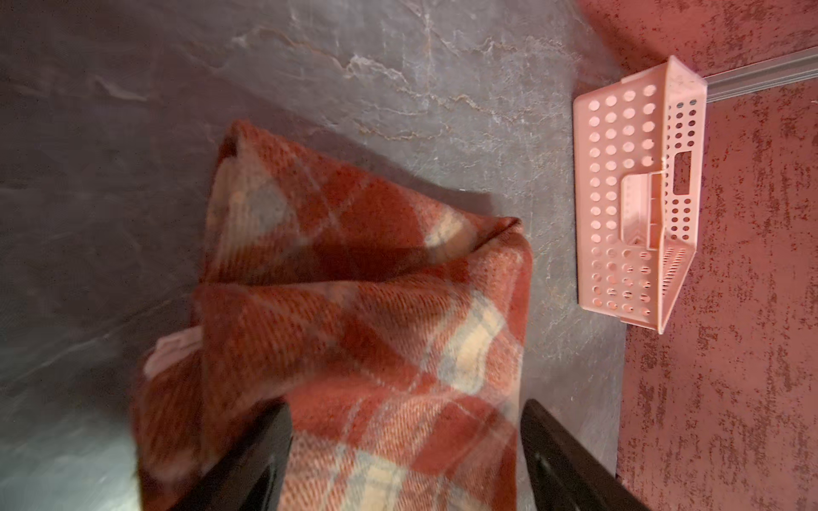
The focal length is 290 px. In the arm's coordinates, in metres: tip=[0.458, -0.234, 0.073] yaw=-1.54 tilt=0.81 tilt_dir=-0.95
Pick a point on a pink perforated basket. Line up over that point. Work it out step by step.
Pink perforated basket: at (632, 177)
Spot straight below the gripper: (371, 396)
Gap right in the image ≈ 0.304 m
Gap up in the image ≈ 0.113 m
Image right, in the arm's axes = (cos(yaw), sin(yaw)) = (cos(-1.54), sin(-1.54)) = (0.031, -1.000)
Image up, in the arm's axes = (-sin(yaw), cos(yaw)) = (1.000, 0.031)
Move = gap right * image right + gap up * image up = 0.304 * (0.031, -1.000) + 0.113 * (1.000, 0.031) = (0.122, -0.300) m
Goal = tip + move = (0.458, -0.234) + (0.122, -0.300) = (0.580, -0.534) m
Distance to move = sqrt(0.122^2 + (-0.300)^2) = 0.324 m
Lined up before the move (within 0.02 m)? 0.324 >= 0.02, so no
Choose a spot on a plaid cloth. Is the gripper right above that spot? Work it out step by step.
Plaid cloth: at (376, 309)
Spot straight below the gripper: (371, 396)
Gap right in the image ≈ 0.001 m
Gap up in the image ≈ 0.031 m
Image right, in the arm's axes = (cos(yaw), sin(yaw)) = (cos(-1.54), sin(-1.54)) = (0.031, -1.000)
Image up, in the arm's axes = (-sin(yaw), cos(yaw)) = (1.000, 0.031)
Move = gap right * image right + gap up * image up = 0.001 * (0.031, -1.000) + 0.031 * (1.000, 0.031) = (0.031, 0.000) m
Goal = tip + move = (0.458, -0.234) + (0.031, 0.000) = (0.489, -0.234) m
Distance to move = sqrt(0.031^2 + 0.000^2) = 0.031 m
Lined up (within 0.02 m)? 0.031 >= 0.02, so no
